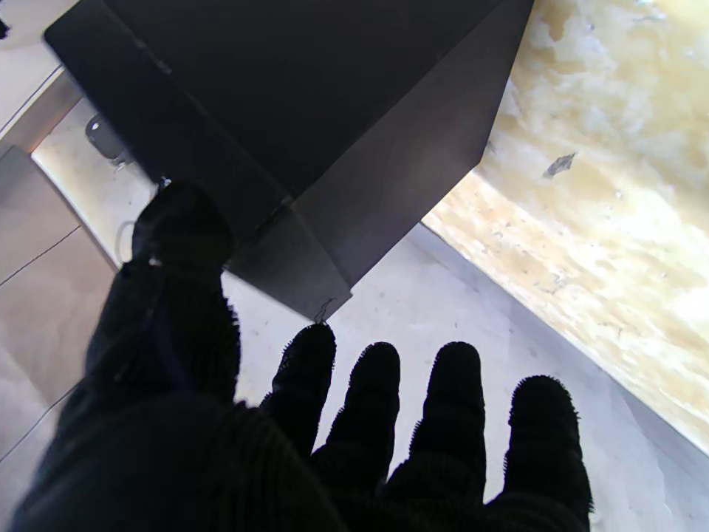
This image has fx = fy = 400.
| the spot at <584, 392> range from camera (centimeters) | 46 |
| line length the box at <314, 111> to the spot at <300, 288> (centimeters) | 8 |
| deeper object, the box at <314, 111> vs the spot at <597, 400> | spot at <597, 400> |
| more distant: the spot at <300, 288> or the spot at <243, 57> | spot at <300, 288> |
| excess range of the spot at <18, 238> relative to the spot at <249, 115> (centimeters) | 45 |
| the spot at <597, 293> depth estimate (centimeters) | 31 |
| distance the spot at <597, 400> to the spot at <18, 238> (centimeters) | 82 |
